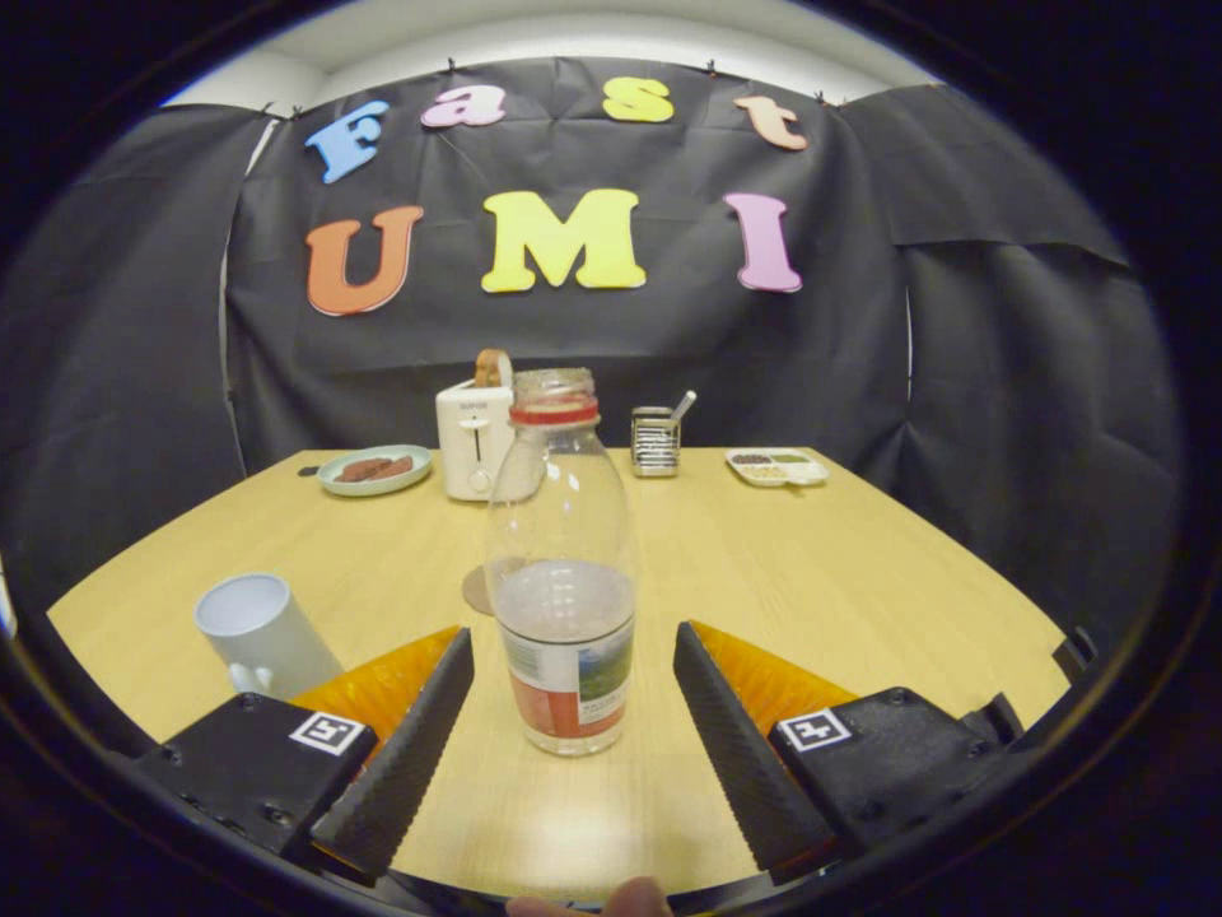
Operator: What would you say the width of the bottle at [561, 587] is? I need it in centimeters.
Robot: 5.9 cm
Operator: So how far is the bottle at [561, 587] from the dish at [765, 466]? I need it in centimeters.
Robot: 53.7 cm
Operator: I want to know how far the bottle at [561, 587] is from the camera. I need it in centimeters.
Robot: 15.3 cm
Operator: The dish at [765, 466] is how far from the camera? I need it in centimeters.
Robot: 59.3 cm
